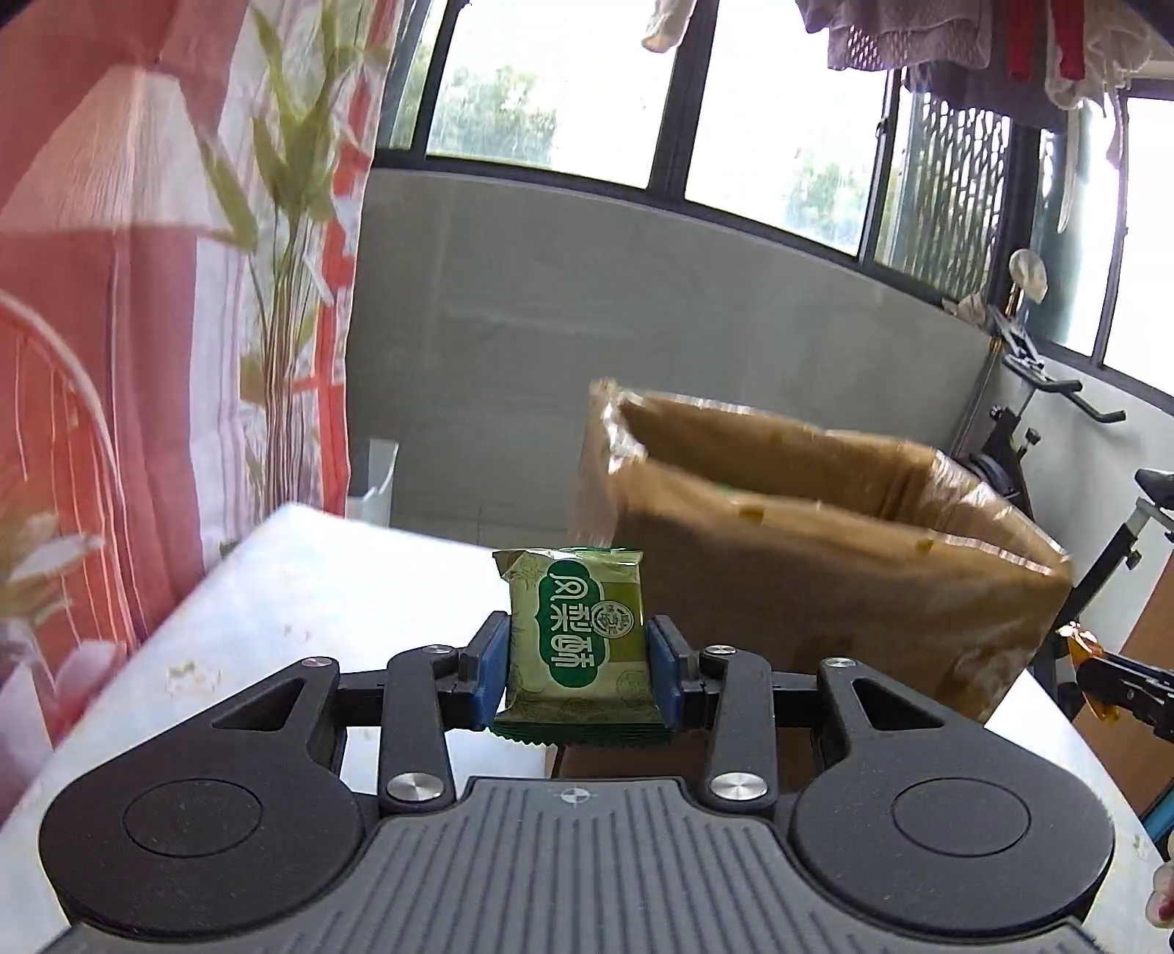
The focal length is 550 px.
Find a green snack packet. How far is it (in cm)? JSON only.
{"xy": [577, 684], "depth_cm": 13.5}
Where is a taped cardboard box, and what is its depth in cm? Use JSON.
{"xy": [789, 541], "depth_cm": 21.0}
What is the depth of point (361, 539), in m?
0.546
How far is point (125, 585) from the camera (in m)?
0.337
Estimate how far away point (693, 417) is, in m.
0.388
